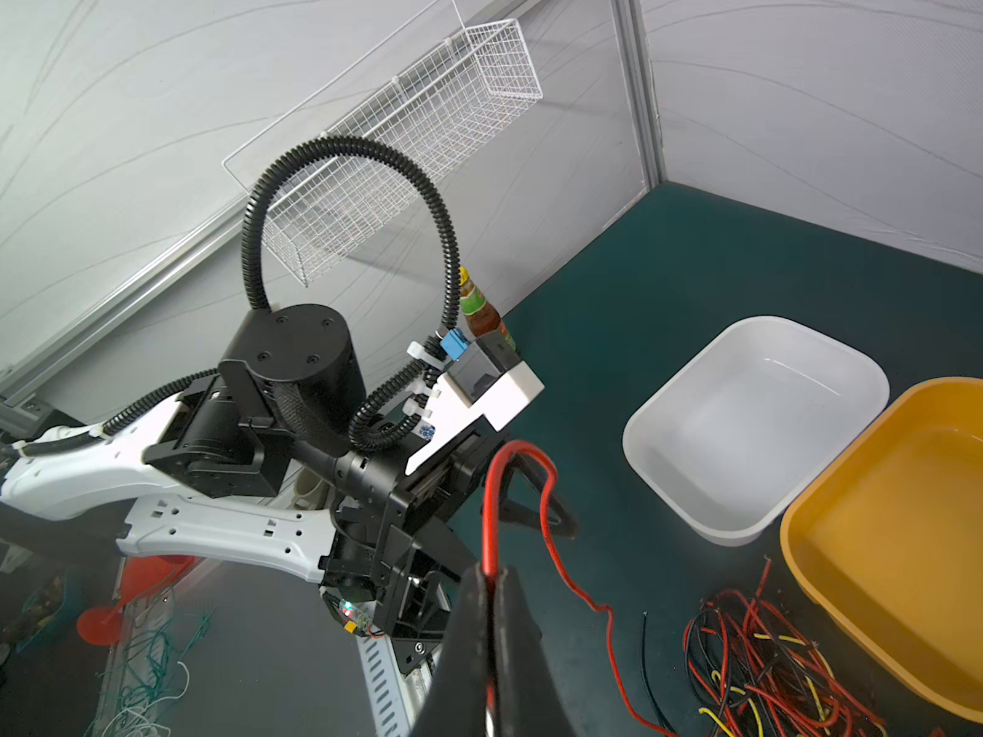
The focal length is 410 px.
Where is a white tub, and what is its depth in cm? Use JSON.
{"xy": [750, 420], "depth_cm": 49.5}
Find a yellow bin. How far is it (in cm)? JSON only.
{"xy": [923, 530], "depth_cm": 37.2}
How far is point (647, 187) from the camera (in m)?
0.87
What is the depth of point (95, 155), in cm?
47.2
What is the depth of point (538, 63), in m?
0.66
